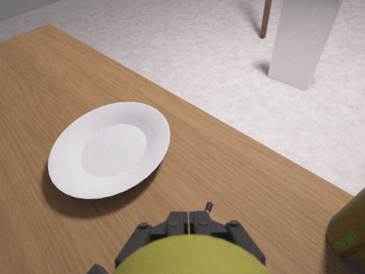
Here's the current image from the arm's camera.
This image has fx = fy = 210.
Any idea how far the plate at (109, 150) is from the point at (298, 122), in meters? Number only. 1.239
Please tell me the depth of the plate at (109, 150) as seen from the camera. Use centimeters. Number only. 34.0
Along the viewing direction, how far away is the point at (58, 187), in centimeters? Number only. 28.5
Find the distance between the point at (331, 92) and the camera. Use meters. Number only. 1.413
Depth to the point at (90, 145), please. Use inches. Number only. 13.8
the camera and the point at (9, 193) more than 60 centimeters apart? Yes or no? no
